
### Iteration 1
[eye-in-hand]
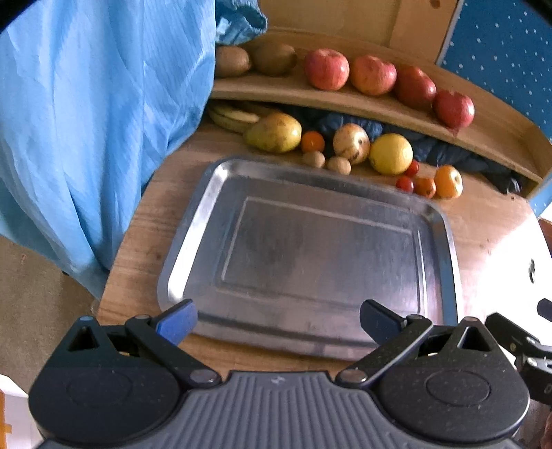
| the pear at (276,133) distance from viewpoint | 29 cm |
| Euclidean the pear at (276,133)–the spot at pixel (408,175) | 19 cm |
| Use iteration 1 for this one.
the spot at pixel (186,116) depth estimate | 30 cm |
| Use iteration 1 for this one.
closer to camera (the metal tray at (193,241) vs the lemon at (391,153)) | the metal tray |

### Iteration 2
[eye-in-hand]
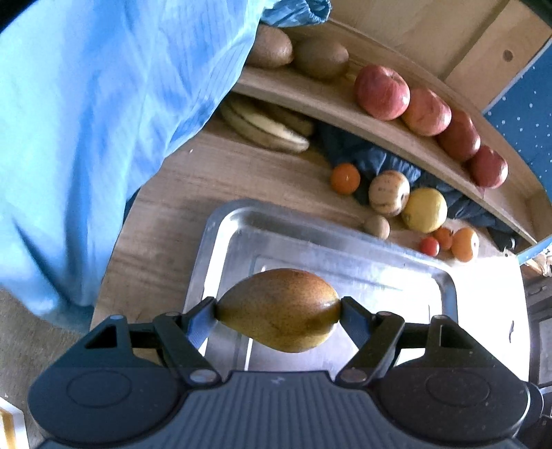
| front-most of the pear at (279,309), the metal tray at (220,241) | the pear |
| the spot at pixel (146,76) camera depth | 11 cm |
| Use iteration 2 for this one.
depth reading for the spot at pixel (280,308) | 12 cm |
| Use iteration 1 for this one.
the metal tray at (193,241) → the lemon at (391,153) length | 26 cm |
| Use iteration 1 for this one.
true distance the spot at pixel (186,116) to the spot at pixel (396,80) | 31 cm |
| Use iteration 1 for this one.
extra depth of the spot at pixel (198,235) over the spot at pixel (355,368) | 19 cm |
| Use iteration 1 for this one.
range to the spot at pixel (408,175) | 32 cm |
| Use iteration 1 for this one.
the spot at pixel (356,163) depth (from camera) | 31 cm |
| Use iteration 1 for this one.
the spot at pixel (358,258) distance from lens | 26 cm |
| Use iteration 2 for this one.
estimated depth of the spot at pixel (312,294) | 13 cm |
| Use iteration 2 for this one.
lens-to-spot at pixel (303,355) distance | 19 cm |
